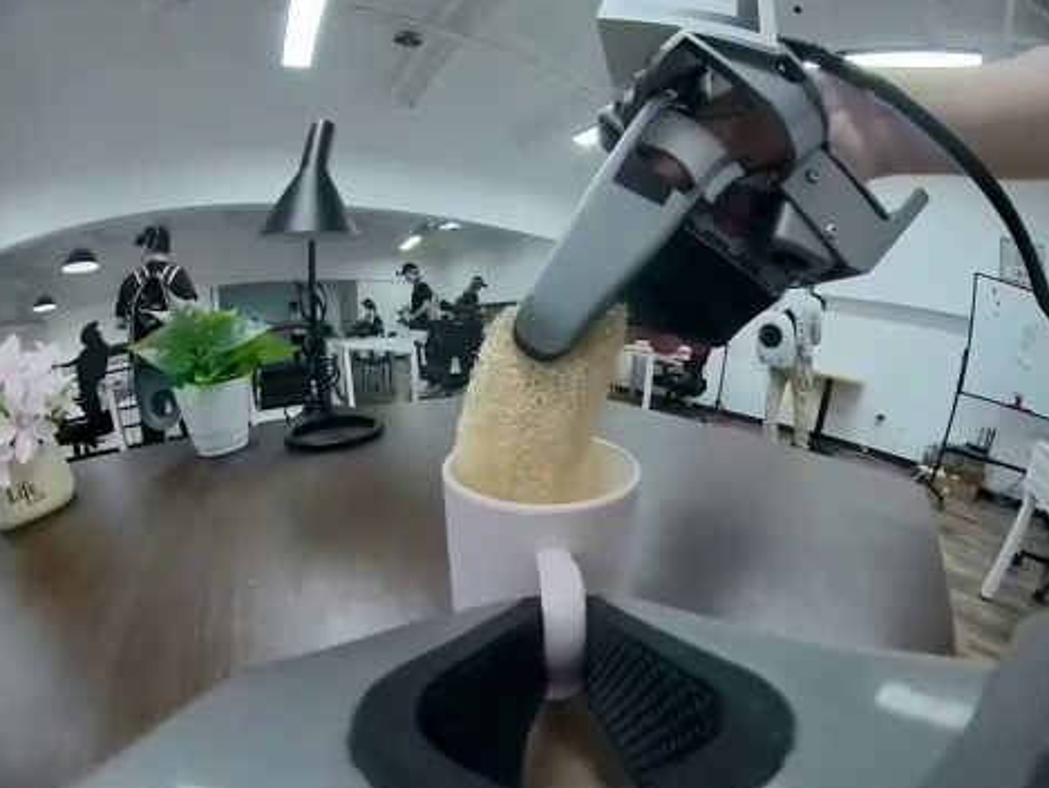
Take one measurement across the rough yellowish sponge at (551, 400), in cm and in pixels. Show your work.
Real size: about 5.4 cm
Edge pixels: (472, 374), (597, 416)
Size in the image = sqrt((597 - 472)^2 + (416 - 374)^2) = 132 px
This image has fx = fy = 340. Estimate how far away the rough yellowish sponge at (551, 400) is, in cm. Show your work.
Depth = focal length * real size / size in the image = 340 * 5.4 / 132 = 13.9 cm
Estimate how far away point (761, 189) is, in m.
0.107
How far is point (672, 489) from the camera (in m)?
0.329
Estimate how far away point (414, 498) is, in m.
0.288
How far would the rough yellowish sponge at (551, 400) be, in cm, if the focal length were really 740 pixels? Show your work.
Depth = focal length * real size / size in the image = 740 * 5.4 / 132 = 30.3 cm
